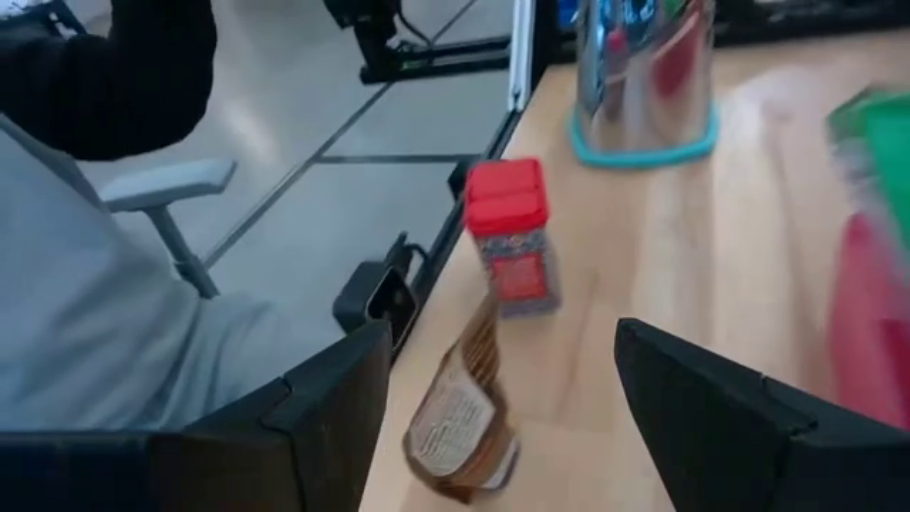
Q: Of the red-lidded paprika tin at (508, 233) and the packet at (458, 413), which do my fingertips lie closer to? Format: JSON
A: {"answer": "packet"}
